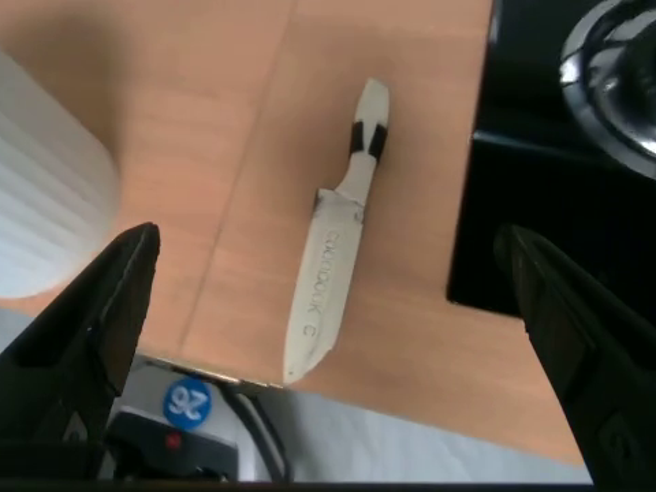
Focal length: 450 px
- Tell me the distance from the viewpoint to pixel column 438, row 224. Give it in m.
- 0.404 metres
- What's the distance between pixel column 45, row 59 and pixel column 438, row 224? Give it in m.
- 0.440 metres
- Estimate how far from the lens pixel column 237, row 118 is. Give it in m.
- 0.436 metres
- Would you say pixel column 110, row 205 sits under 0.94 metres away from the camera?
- yes
